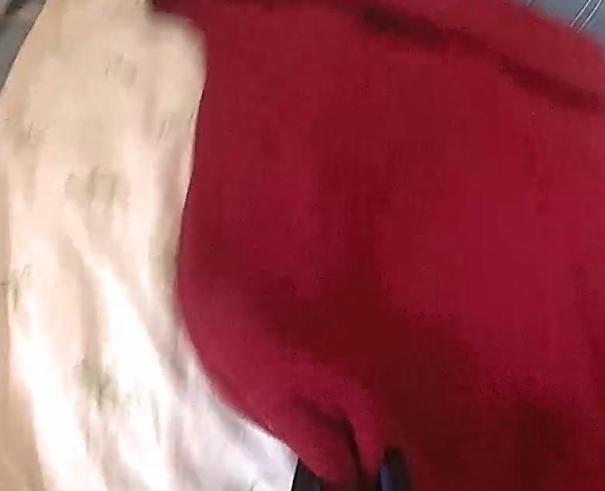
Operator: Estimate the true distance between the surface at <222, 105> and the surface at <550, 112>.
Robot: 206 millimeters
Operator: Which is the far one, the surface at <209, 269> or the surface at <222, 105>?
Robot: the surface at <222, 105>
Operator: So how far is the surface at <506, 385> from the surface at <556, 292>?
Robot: 59 millimeters
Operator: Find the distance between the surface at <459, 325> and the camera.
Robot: 164 millimeters
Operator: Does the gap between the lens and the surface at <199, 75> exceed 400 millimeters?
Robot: no
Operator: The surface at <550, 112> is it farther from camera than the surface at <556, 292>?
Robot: yes
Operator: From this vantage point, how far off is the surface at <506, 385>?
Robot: 154 millimeters
